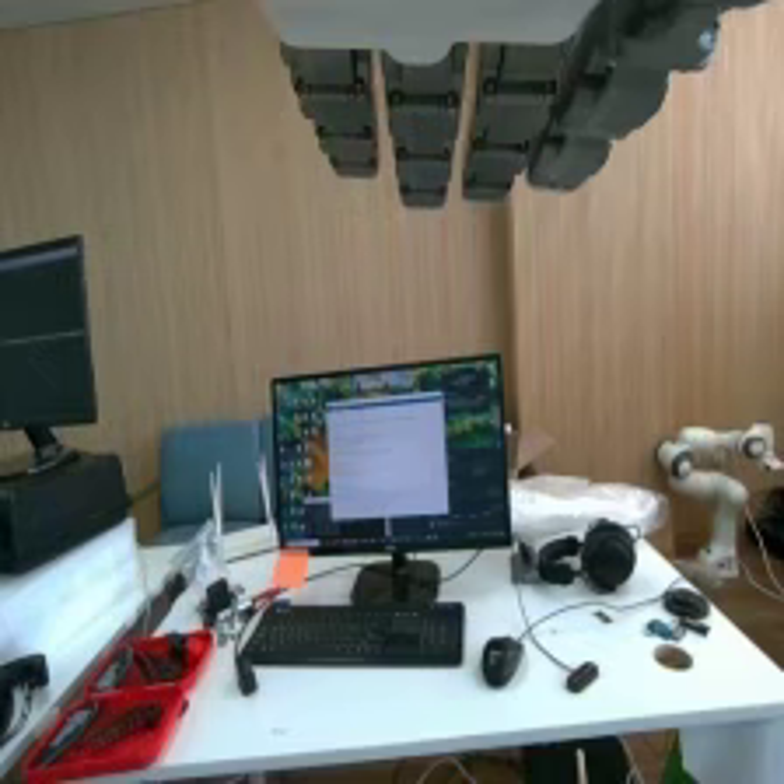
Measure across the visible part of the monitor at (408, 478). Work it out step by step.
Real span: about 52.3 cm
Opposite edges: (279, 486), (506, 473)
Span in pixels = sqrt((506 - 279)^2 + (486 - 473)^2) = 227 px
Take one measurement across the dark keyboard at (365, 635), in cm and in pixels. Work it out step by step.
Real span: about 42.5 cm
Opposite edges: (253, 635), (460, 635)
Span in pixels = 460 - 253 = 207 px
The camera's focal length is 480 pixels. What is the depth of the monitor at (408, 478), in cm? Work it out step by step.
Distance from the camera = focal length * real span / span in pixels = 480 * 52.3 / 227 = 110.6 cm
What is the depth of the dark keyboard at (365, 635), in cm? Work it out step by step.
Distance from the camera = focal length * real span / span in pixels = 480 * 42.5 / 207 = 98.6 cm
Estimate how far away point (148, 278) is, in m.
2.72
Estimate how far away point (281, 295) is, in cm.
272.1
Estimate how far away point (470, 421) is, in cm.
106.5
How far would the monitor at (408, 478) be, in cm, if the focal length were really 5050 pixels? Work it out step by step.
Distance from the camera = focal length * real span / span in pixels = 5050 * 52.3 / 227 = 1163.5 cm
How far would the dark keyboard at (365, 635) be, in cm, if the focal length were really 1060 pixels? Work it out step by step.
Distance from the camera = focal length * real span / span in pixels = 1060 * 42.5 / 207 = 217.6 cm
